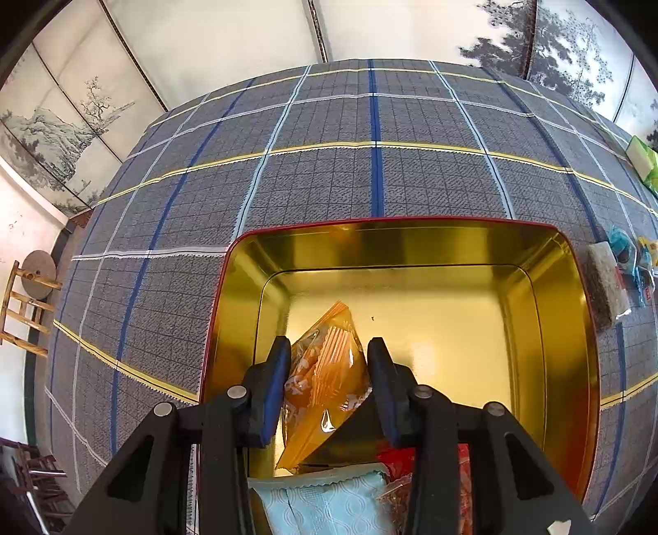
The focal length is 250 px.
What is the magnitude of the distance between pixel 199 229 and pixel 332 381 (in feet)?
0.558

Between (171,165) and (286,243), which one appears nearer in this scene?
(286,243)

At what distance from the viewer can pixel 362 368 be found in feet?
0.331

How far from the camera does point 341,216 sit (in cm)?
17.1

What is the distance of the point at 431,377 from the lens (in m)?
0.119

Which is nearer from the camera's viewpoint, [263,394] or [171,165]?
[263,394]

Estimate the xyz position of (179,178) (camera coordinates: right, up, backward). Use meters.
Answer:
(-0.169, 0.116, -0.238)

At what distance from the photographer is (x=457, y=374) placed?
117 mm

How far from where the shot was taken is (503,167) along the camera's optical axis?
0.547 feet

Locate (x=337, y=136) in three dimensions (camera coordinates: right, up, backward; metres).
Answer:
(0.010, 0.135, -0.211)

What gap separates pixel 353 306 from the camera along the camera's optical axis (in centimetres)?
14.3

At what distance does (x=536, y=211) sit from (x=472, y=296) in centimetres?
10.4

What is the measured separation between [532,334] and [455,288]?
0.061m

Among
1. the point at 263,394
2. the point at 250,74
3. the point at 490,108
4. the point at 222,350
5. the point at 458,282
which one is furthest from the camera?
the point at 250,74

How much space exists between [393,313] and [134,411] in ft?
0.686

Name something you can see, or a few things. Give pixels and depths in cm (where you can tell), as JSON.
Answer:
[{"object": "orange snack packet", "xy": [325, 379], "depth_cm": 9.5}, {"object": "red packet", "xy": [397, 457], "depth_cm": 8.9}, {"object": "pale blue packet", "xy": [329, 506]}, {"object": "gold-lined tin", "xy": [576, 329]}]

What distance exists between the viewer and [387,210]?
0.165m

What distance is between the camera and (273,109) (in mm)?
262
